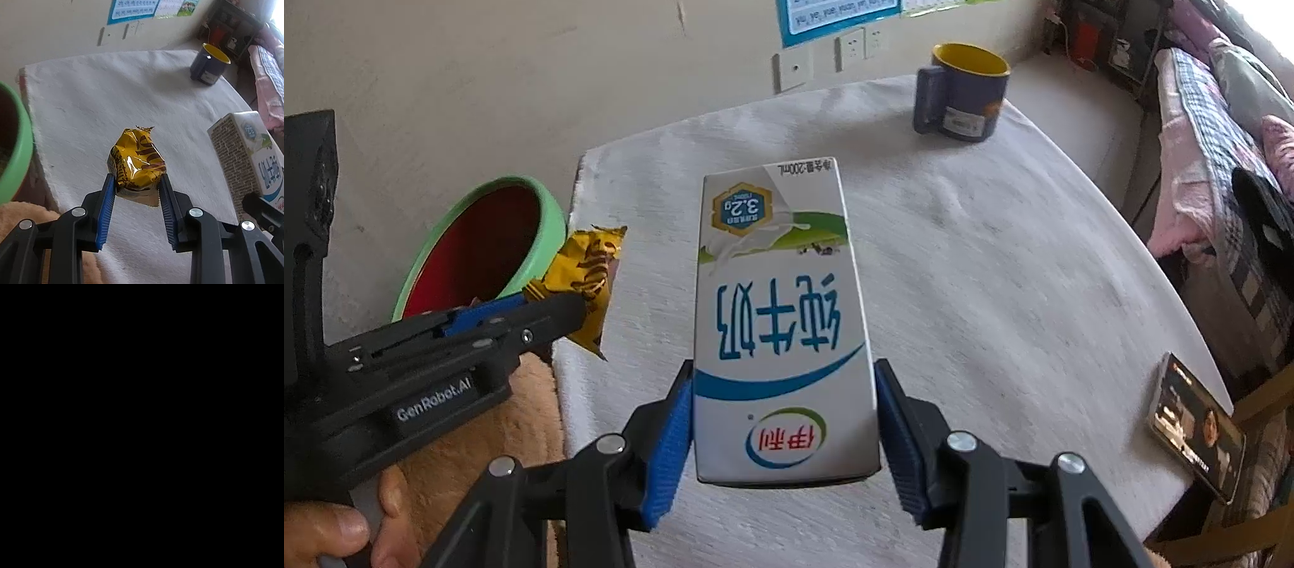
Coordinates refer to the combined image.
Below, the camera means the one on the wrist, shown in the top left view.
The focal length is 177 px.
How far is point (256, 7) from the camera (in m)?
1.504
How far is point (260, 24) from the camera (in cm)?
148.3
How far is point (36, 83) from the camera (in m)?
0.261
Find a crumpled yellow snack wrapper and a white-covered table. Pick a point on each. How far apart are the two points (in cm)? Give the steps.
Crumpled yellow snack wrapper: at (137, 164), depth ~ 12.7 cm
White-covered table: at (94, 92), depth ~ 28.8 cm
Offset across the image ~ 12.0 cm
Depth offset = 28.8 - 12.7 = 16.1 cm
Straight-line distance = sqrt(offset across the image**2 + depth offset**2) = sqrt(12.0**2 + 16.1**2) = 20.1 cm
